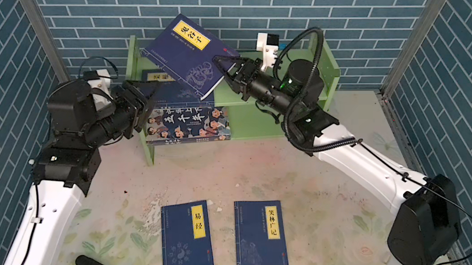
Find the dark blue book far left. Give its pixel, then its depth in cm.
(170, 214), 92.8 cm
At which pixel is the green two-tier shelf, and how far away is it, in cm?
(149, 153), 97.9 cm
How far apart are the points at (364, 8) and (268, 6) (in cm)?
30.0
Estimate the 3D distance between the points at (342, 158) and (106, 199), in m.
0.691
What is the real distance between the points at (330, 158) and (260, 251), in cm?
38.7
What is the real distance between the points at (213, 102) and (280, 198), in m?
0.365
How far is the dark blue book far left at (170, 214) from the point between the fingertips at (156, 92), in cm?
39.5
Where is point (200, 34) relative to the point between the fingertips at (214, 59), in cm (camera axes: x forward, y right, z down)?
2.6, -3.2, -6.1
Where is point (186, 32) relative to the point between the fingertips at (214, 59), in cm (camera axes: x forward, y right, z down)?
3.7, -6.5, -6.9
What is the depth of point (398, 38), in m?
1.122
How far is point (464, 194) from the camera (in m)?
0.889
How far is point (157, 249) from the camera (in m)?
0.870
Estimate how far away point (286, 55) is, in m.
0.715
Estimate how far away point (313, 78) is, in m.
0.551
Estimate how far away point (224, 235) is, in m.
0.894
